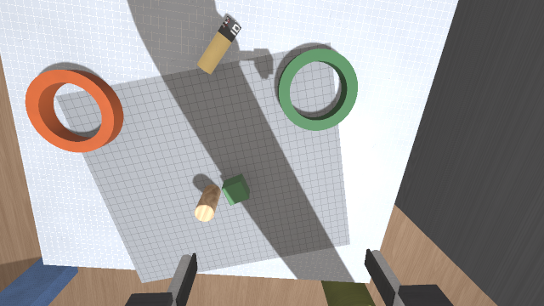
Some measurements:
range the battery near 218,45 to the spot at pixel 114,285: 187.4 centimetres
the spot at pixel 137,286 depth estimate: 159.6 centimetres
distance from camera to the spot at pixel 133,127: 34.8 centimetres
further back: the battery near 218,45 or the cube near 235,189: the cube
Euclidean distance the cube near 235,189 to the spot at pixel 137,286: 169.9 centimetres
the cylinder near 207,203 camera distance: 32.8 centimetres
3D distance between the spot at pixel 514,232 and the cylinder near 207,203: 55.0 centimetres
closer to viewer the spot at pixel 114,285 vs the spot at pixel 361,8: the spot at pixel 361,8
